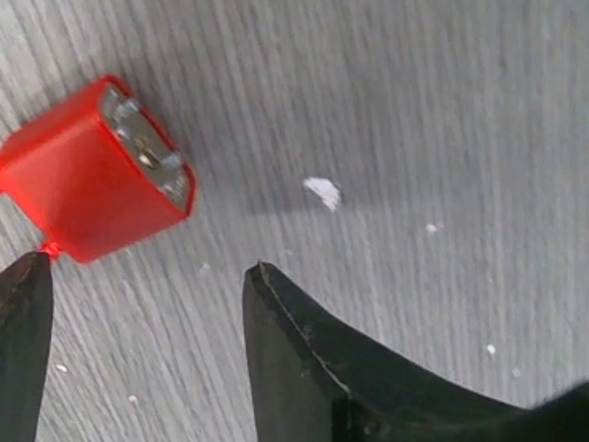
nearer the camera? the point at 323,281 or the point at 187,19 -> The point at 187,19.
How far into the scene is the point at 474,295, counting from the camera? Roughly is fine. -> 19 cm.
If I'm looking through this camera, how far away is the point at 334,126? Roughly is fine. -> 15 cm.
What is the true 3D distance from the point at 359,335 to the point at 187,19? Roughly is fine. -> 7 cm.
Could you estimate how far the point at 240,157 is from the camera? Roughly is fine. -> 16 cm.
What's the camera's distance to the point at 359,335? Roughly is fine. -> 10 cm.
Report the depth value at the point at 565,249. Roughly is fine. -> 18 cm.
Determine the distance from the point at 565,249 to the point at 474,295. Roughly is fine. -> 2 cm.
